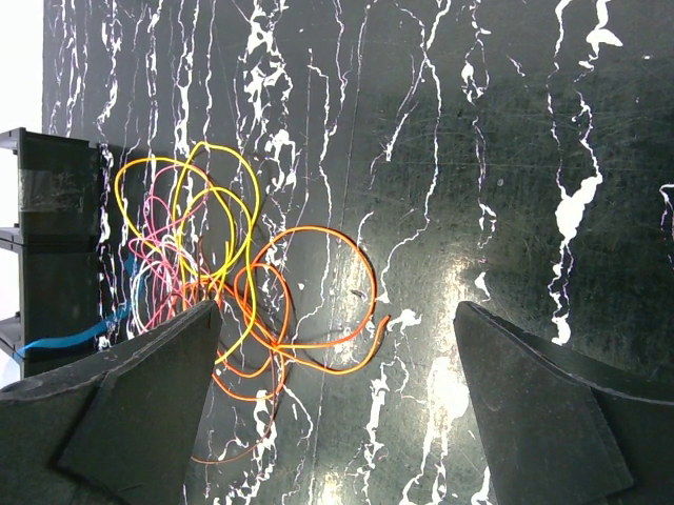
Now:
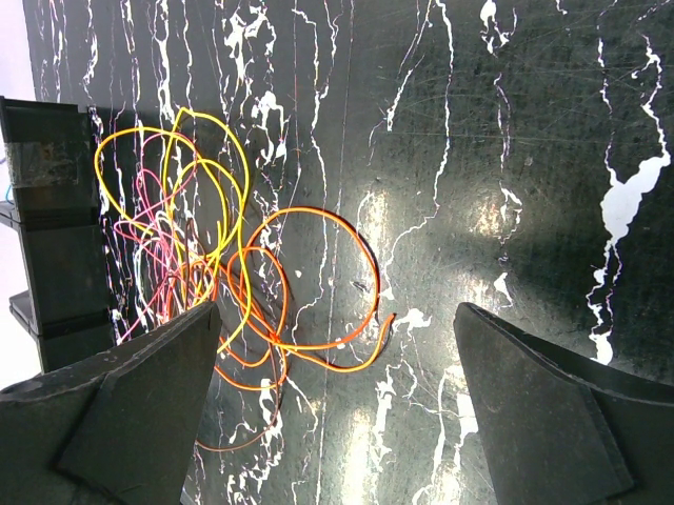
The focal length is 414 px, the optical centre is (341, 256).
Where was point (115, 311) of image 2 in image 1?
[102, 339]
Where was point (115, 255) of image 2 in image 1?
[110, 281]
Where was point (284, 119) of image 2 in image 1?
[296, 152]
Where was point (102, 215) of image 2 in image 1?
[101, 243]
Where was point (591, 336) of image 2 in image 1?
[553, 319]
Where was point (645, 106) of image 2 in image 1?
[582, 141]
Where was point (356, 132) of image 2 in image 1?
[359, 162]
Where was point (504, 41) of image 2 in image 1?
[480, 93]
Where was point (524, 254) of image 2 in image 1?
[499, 255]
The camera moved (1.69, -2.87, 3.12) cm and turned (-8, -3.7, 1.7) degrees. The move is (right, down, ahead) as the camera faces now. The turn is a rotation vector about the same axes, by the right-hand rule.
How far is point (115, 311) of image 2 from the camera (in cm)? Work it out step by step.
Same point in image 1: (102, 339)
Lens distortion: small
With the camera's turn undone = (102, 339) rotated by (8, 3.7, -1.7) degrees = (142, 285)
Shift in x = 142 - 115 = 27 px
Pixels from centre = 142 - 341 = -199 px
Depth = (focal length * move right - pixels from centre * move ahead) / shift = (414 * 1.69 - (-199) * 3.12) / 27 = (699.66 - (-620.88)) / 27 = 1320.54 / 27 = 48.9 cm
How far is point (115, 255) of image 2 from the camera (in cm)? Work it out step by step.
Same point in image 1: (110, 281)
Lens distortion: small
With the camera's turn undone = (110, 281) rotated by (8, 3.7, -1.7) degrees = (144, 229)
Shift in x = 144 - 115 = 29 px
Pixels from centre = 144 - 341 = -197 px
Depth = (focal length * move right - pixels from centre * move ahead) / shift = (414 * 1.69 - (-197) * 3.12) / 29 = (699.66 - (-614.64)) / 29 = 1314.3 / 29 = 45.3 cm
